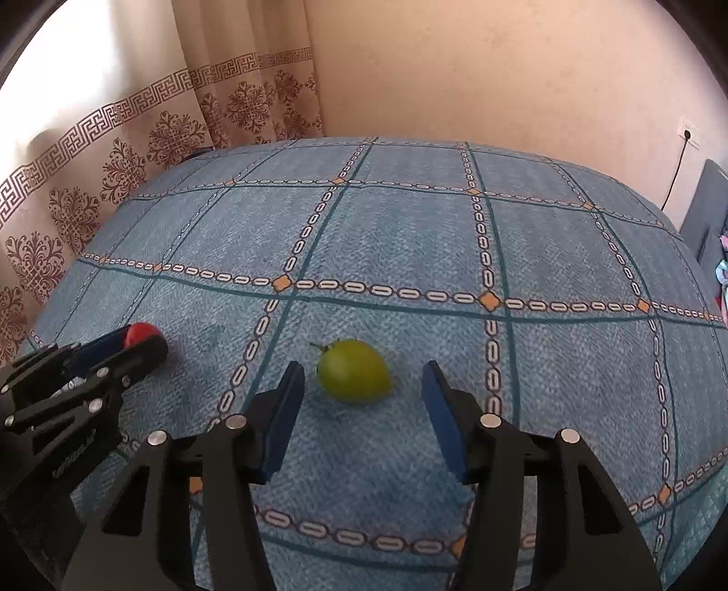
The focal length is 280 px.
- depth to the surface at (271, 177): 26.7 cm.
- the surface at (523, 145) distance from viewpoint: 75.3 cm.
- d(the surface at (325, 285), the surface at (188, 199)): 22.8 cm.
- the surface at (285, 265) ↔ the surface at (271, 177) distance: 14.5 cm.
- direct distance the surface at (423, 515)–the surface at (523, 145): 106.6 cm.
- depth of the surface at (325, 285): 16.4 cm.
